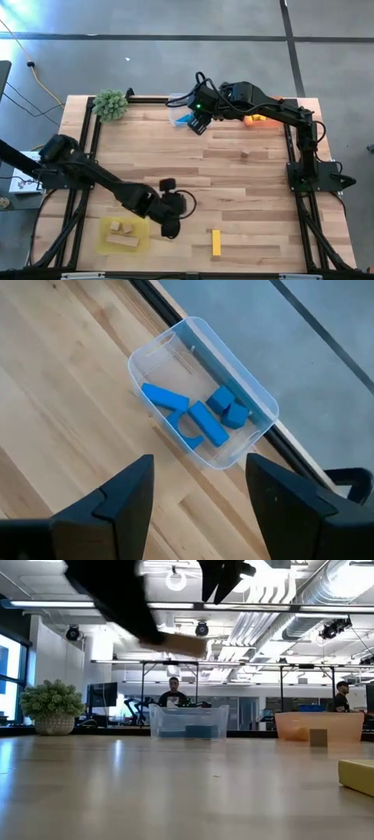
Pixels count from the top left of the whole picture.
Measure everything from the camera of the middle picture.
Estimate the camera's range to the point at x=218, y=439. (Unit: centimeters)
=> I'd say 41.7 cm.
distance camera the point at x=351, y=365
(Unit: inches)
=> Roughly 73.7 in from the viewpoint.
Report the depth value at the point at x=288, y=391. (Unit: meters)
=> Its depth is about 1.665 m.
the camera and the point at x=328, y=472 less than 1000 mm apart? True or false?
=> True.
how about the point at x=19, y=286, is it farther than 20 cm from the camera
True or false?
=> True.
